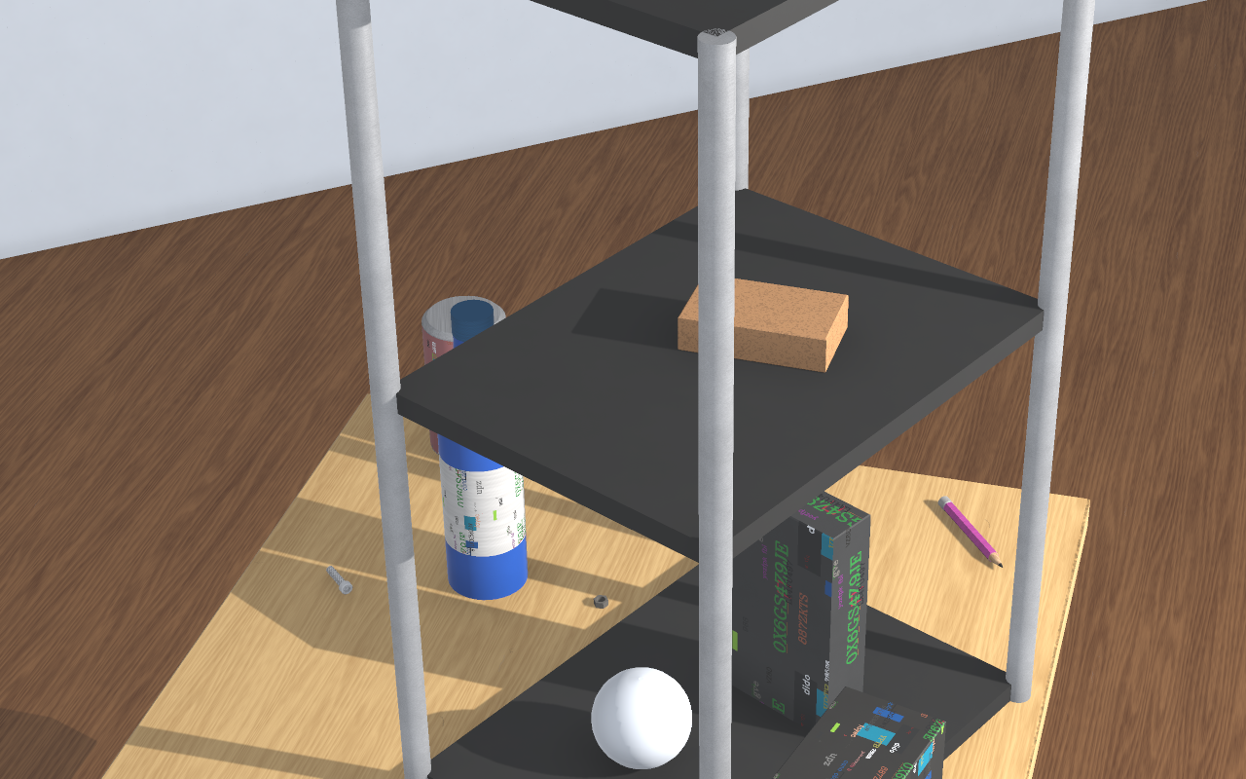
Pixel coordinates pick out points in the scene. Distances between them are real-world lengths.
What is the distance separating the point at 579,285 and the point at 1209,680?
170.0cm

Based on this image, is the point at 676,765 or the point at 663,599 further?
the point at 663,599

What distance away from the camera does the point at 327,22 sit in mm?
3999

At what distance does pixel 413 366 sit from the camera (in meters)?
3.670

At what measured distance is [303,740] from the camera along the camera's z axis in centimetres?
167.2

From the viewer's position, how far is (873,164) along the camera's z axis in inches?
165.09

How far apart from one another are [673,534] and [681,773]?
0.329 m

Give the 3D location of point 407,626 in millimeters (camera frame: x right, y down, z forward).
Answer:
(-137, 150, 1547)

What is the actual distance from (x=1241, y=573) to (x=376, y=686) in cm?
178.1

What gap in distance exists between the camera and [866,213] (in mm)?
4045

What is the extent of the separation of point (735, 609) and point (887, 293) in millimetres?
252

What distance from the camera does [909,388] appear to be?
145.0 cm

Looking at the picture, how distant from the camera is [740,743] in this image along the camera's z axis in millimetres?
1639

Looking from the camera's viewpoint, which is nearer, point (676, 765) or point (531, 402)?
point (531, 402)

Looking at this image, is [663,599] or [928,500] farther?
[928,500]

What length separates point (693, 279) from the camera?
1.562 meters

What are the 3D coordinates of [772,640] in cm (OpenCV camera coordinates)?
(10.0, 16.8, 163.6)
